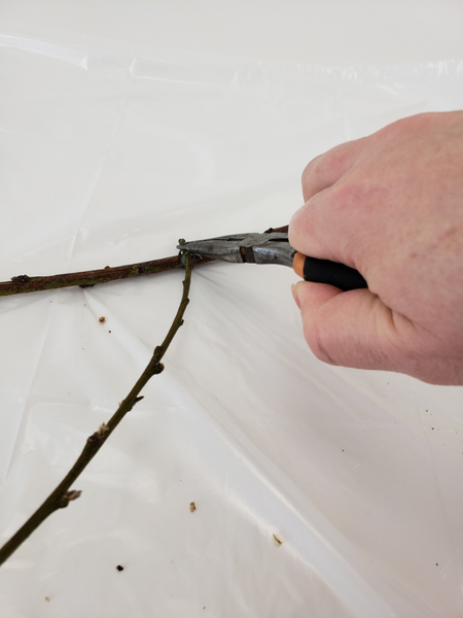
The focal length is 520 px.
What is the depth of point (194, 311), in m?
0.348
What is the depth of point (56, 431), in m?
0.295
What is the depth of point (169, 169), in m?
0.408
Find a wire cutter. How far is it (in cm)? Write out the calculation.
Position in the image: (274, 254)
Endpoints: (179, 244), (364, 279)
Size in the image = √((364 − 179)² + (279 − 244)²) = 188 px
Actual size ≈ 10.5 cm
Depth = focal length × actual size ÷ size in the image = 520 × 10.5 ÷ 188 = 29.0 cm
